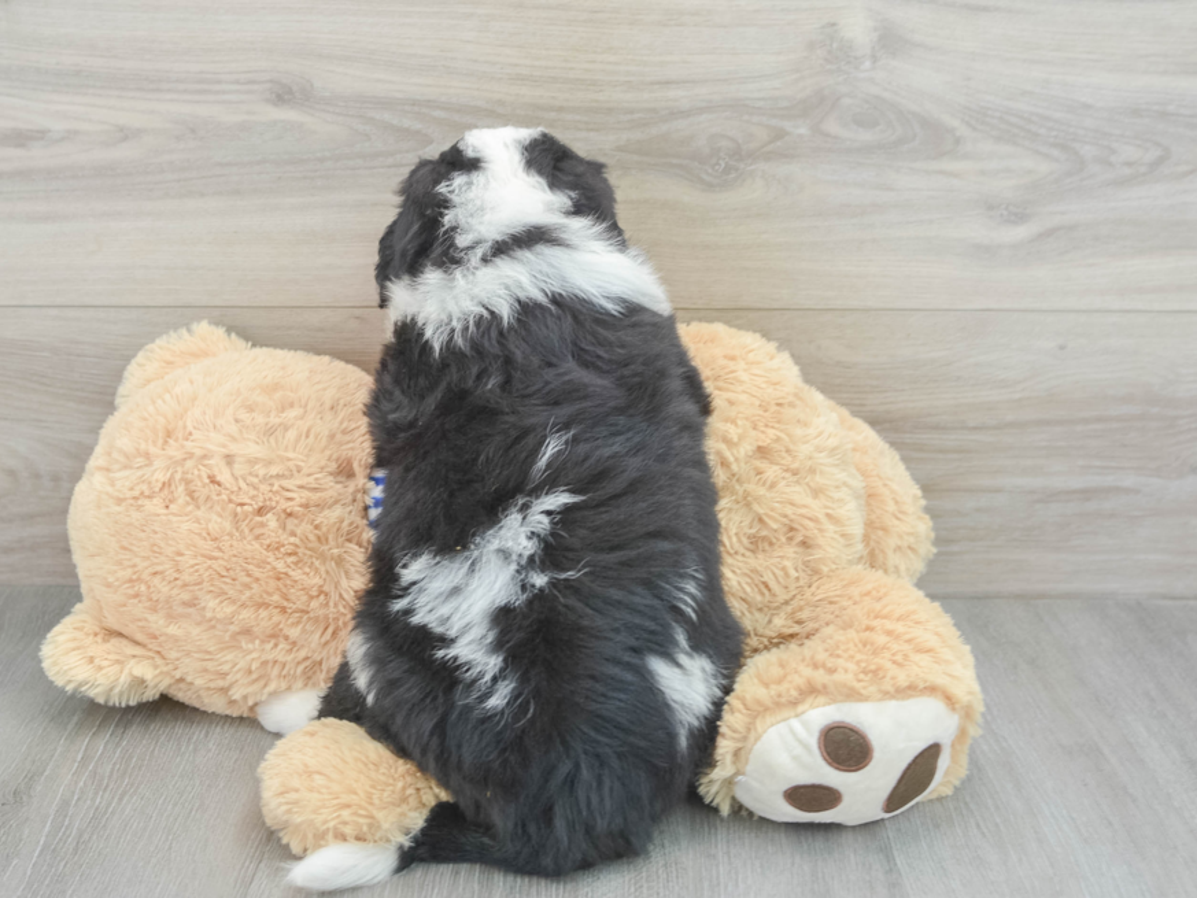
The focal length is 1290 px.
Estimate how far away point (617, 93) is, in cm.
69.5
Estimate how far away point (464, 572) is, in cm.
55.4
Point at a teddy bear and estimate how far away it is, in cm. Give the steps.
Location: (295, 542)
Endpoints: (69, 528), (960, 638)
Size in the image = √((960 - 69)² + (638 - 528)²) = 898 px
Physical size ≈ 45.0 cm
Distance = focal length × physical size / size in the image = 1290 × 45.0 / 898 = 64.6 cm
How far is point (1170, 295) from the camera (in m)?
0.737
